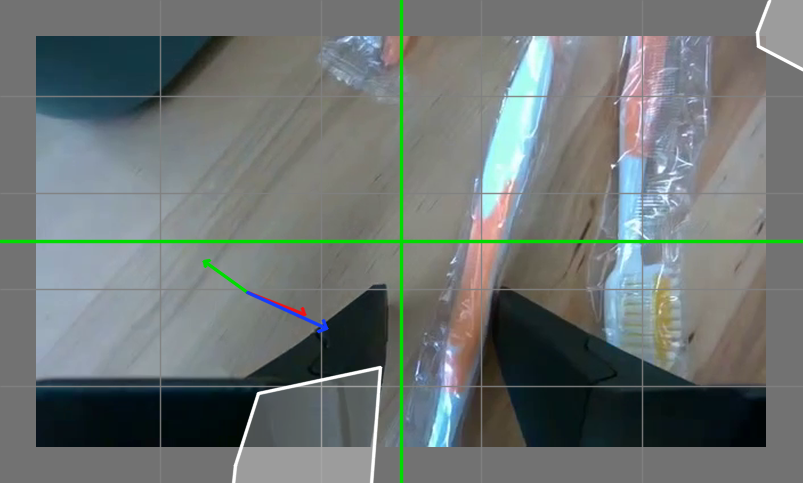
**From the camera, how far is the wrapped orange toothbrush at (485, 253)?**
The depth is 0.114 m.

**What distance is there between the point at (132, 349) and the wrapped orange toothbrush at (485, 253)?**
roughly 0.111 m

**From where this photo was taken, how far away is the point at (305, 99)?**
About 0.126 m.

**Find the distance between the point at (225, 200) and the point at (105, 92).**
Straight line: 0.047 m.

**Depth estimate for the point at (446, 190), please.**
It's about 0.123 m away.

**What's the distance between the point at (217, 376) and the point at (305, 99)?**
That's roughly 0.093 m.

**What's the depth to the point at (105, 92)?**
Depth: 0.111 m.

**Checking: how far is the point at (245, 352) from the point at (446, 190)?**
Roughly 0.081 m in a straight line.

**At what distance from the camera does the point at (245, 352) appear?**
It's 0.111 m away.

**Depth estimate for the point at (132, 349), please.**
Somewhere near 0.110 m.

